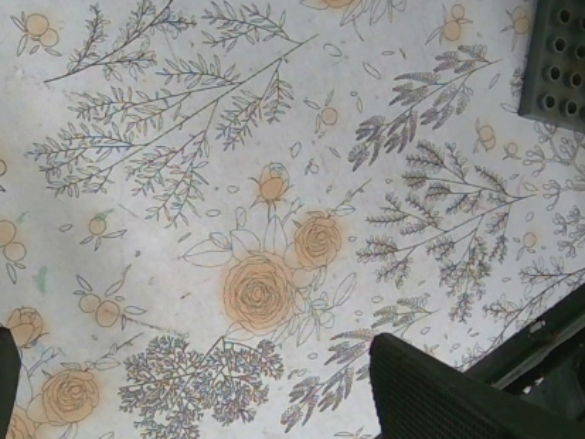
Operator: what's the real distance the spot at x=568, y=139 to the spot at x=10, y=358
[centimeters] Number only.
Robot: 35.5
Operator: Estimate how far from the lens the spot at x=279, y=303 is. [centimeters] Number only.
Robot: 31.7
Operator: Checking: how far is the spot at x=116, y=315 from my camera right now? [centimeters] Number only.
Robot: 28.0
Operator: Give the depth of the spot at x=65, y=332 relative to the camera. [centimeters] Number only.
Robot: 27.0
Operator: Depth estimate for the spot at x=10, y=358, please. [centimeters] Number only.
Robot: 13.4
